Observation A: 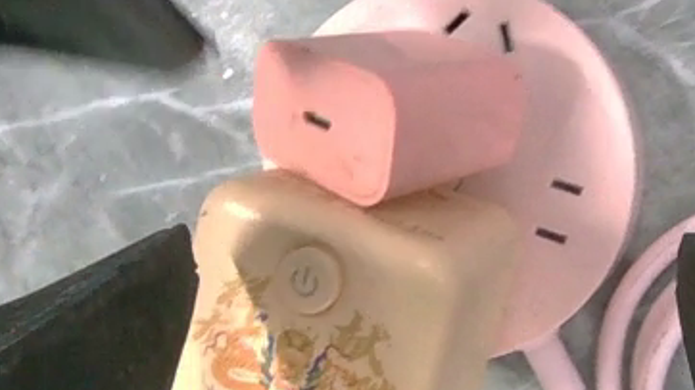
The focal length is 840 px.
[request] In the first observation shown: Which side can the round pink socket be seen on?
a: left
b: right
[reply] b
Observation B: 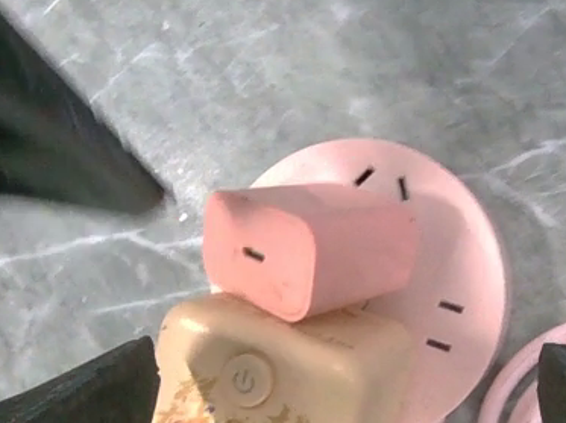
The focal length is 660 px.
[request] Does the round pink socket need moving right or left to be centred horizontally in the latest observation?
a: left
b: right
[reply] a
